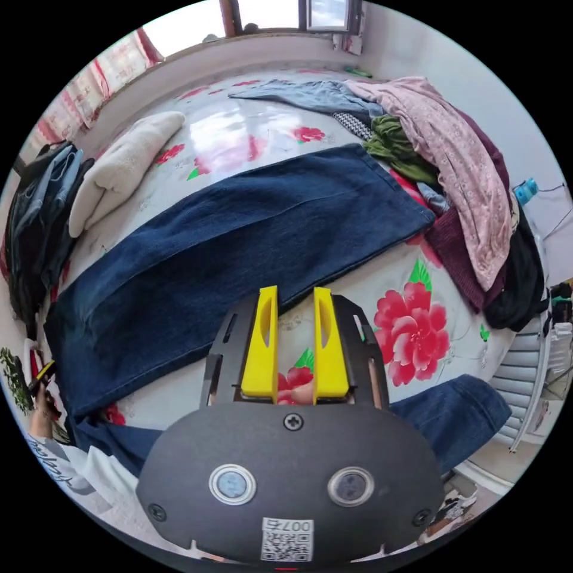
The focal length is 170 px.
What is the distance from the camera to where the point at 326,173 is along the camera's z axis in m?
0.223

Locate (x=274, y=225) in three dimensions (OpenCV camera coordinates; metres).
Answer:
(-0.016, -0.082, 0.198)

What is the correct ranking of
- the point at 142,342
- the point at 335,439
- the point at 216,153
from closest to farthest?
the point at 335,439, the point at 142,342, the point at 216,153

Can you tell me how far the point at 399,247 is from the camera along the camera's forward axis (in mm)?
205

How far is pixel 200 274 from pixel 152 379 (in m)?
0.166

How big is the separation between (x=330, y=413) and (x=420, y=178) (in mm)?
388

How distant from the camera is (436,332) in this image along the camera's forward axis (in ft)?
0.587

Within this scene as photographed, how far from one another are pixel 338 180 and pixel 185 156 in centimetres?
34.6

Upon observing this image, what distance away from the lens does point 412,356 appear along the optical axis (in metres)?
0.175

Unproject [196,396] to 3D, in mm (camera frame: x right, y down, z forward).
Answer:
(-113, 129, 167)

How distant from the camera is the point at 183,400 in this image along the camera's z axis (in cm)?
16.6

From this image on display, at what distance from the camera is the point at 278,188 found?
211 millimetres

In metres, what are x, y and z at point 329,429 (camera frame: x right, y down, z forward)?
(0.013, 0.043, 0.041)

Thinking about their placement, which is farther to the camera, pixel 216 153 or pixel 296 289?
pixel 216 153

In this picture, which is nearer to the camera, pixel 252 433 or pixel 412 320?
pixel 252 433

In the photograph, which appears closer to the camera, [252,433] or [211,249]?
[252,433]

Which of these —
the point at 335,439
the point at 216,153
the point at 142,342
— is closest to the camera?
the point at 335,439

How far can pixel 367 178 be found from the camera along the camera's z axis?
21.9 centimetres

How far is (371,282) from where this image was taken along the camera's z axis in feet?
0.642

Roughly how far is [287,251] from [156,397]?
0.272m

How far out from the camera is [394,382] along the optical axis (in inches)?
6.64

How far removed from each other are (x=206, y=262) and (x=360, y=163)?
0.296m

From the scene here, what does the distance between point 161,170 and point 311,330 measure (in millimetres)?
462
